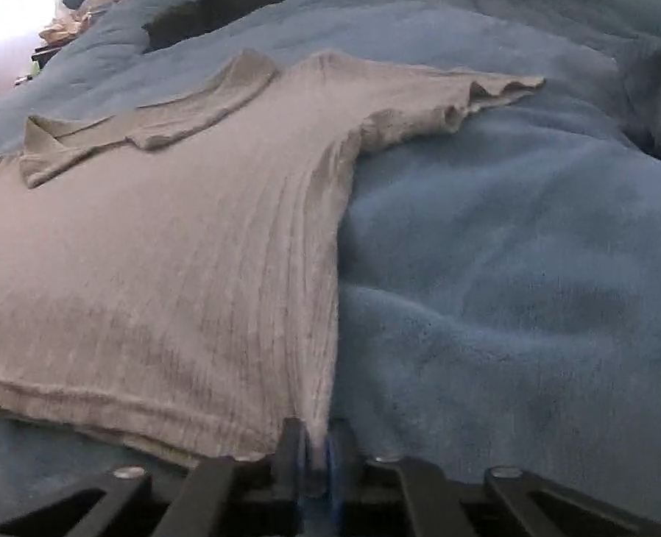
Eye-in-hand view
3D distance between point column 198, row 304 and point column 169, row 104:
12.4 inches
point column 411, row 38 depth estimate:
17.2 inches
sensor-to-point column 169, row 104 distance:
17.4 inches
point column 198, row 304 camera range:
7.3 inches
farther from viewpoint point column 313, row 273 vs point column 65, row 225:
point column 65, row 225
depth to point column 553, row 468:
4.9 inches
